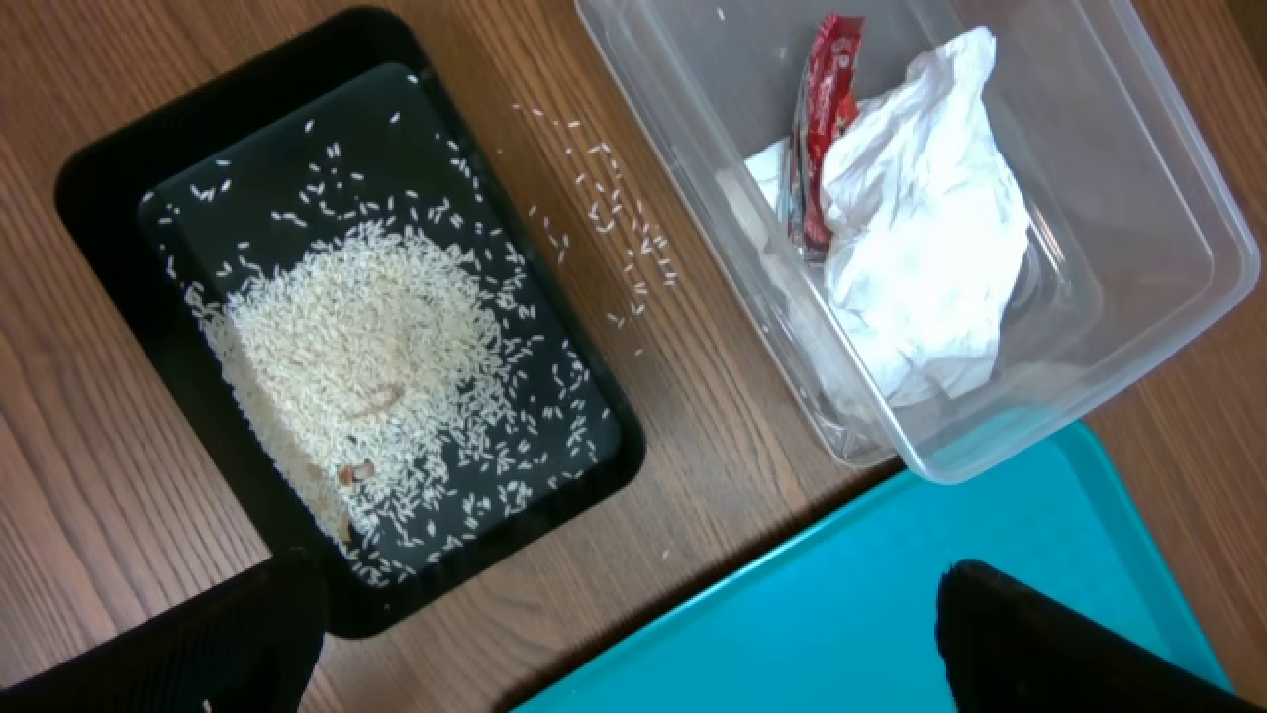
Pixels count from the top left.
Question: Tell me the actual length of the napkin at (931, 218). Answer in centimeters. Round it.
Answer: About 17 cm.

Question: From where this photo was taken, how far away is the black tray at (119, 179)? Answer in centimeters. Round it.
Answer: Roughly 32 cm from the viewpoint.

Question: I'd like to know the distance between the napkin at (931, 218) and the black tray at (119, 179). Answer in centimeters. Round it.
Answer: It comes to 41 cm.

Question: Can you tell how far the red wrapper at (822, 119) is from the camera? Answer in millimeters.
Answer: Approximately 341 mm.

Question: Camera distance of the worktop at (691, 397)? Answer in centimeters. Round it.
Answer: I'd say 36 cm.

